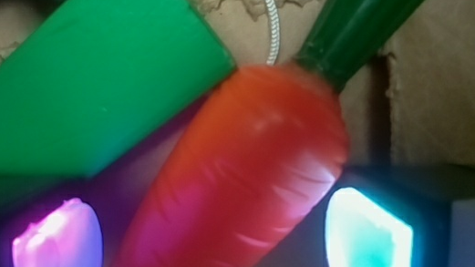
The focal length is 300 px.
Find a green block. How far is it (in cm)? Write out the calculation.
Pixel: (125, 55)
Edges: (32, 35), (128, 150)
Size in the image = sqrt((128 - 32)**2 + (150 - 35)**2) = 150 px
True size ~ 3.3 cm
Depth = focal length * true size / size in the image = 300 * 3.3 / 150 = 6.6 cm
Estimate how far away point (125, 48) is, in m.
0.063
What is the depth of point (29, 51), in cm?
6.4
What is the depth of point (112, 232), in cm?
7.8
